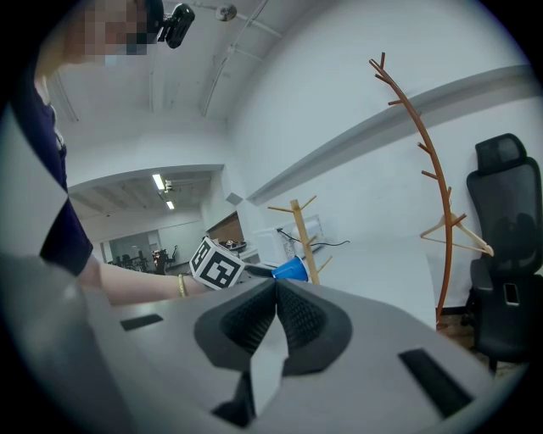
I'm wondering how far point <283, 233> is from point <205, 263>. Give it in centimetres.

approximately 54.8 centimetres

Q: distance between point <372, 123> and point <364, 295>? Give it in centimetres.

approximately 95.5 centimetres

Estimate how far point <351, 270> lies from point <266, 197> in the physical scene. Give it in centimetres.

approximately 143.4 centimetres

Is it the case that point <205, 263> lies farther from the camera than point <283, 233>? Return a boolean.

false

